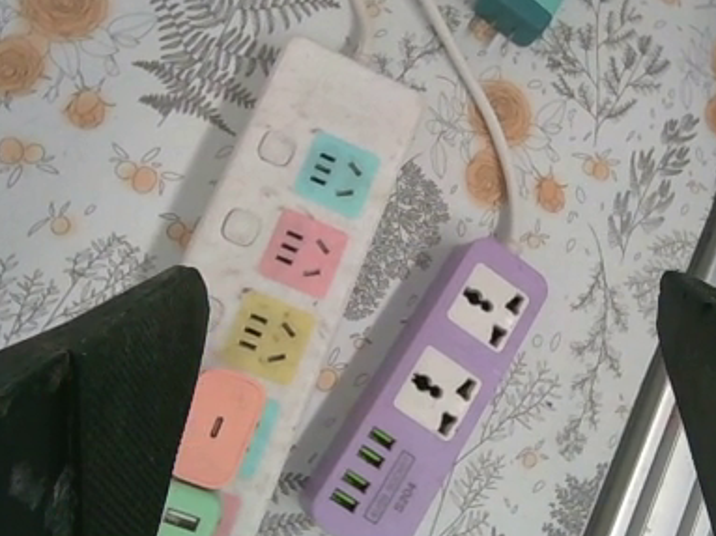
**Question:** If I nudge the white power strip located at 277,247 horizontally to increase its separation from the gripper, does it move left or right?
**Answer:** left

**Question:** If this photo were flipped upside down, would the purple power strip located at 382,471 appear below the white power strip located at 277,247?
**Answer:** no

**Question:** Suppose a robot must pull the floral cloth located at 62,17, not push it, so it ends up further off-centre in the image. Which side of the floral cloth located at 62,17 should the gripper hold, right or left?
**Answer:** left

